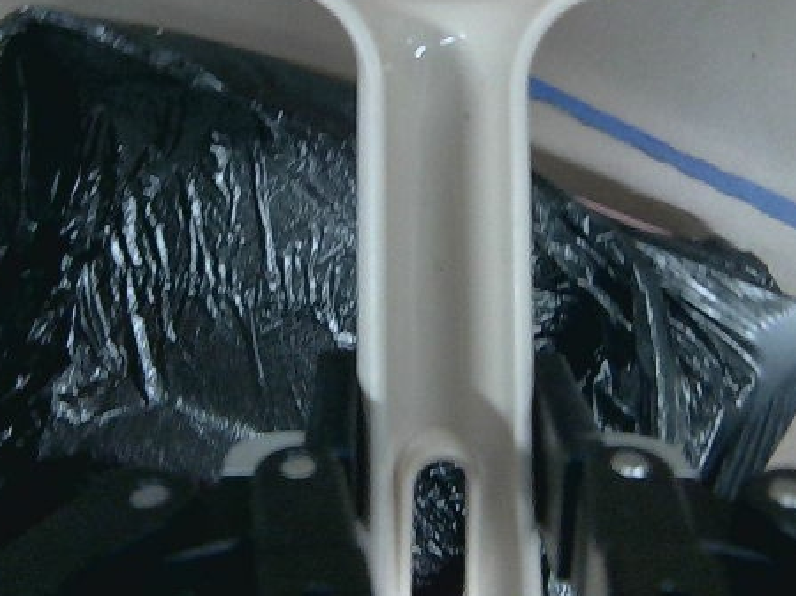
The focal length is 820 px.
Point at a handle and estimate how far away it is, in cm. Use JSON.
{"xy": [443, 75], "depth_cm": 14.5}
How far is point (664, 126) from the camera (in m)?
0.375
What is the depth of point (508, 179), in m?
0.137
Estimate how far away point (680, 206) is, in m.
0.380
